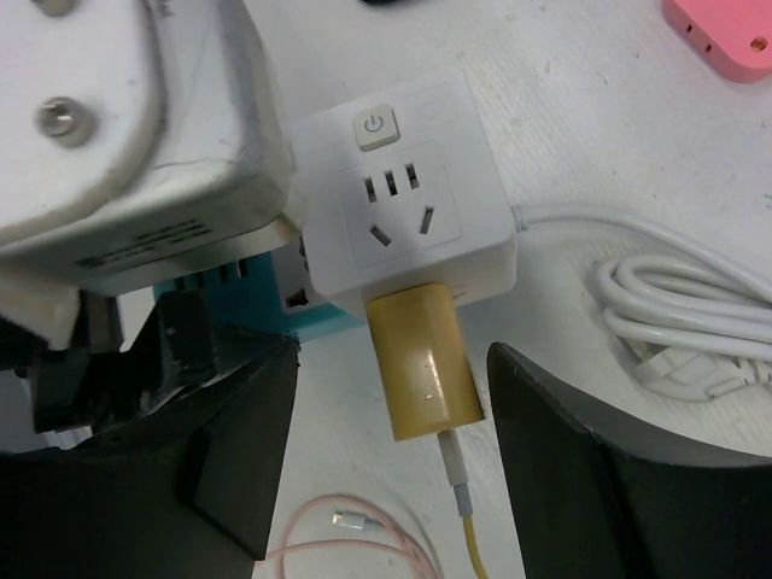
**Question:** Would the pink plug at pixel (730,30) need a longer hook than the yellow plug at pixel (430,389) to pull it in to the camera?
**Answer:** yes

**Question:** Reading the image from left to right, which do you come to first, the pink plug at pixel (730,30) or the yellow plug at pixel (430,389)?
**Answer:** the yellow plug

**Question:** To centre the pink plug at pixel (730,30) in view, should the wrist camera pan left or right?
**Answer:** right

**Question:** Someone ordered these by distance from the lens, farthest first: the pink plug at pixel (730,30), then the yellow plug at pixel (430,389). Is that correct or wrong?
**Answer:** correct

